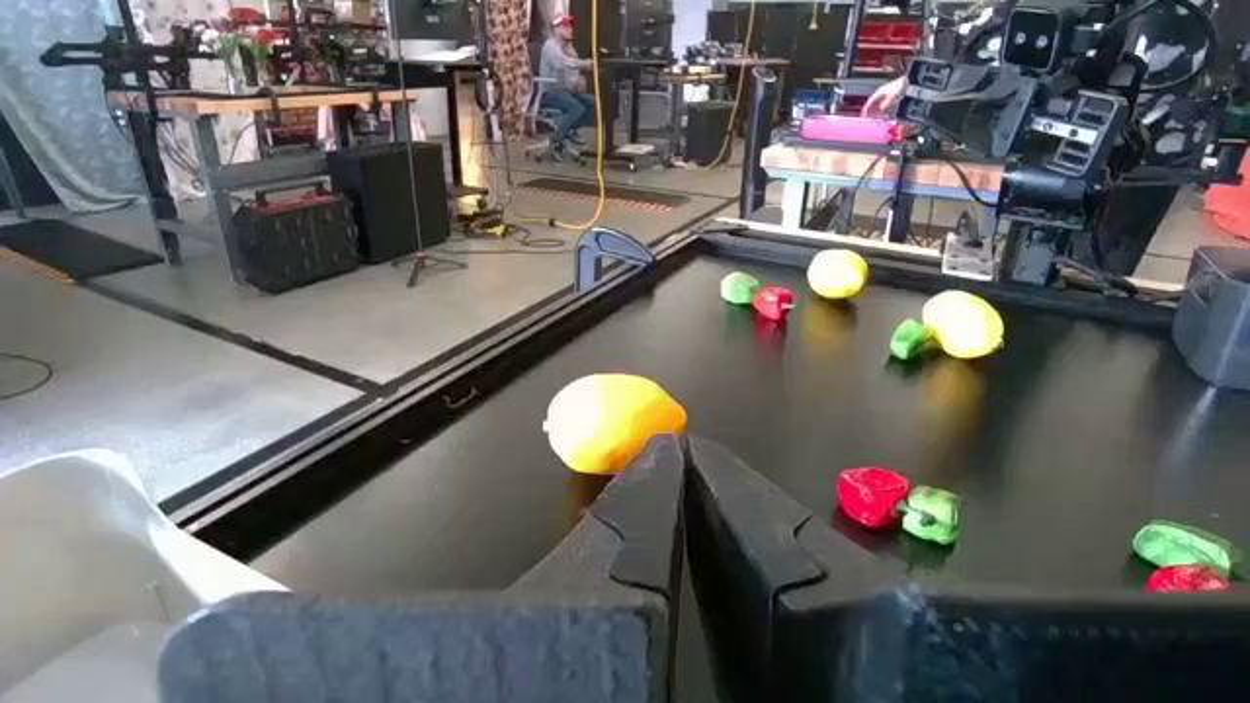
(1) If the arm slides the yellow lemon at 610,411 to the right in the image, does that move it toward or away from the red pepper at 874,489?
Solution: Toward
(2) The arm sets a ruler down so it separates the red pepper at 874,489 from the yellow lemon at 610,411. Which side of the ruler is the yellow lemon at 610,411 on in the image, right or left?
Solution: Left
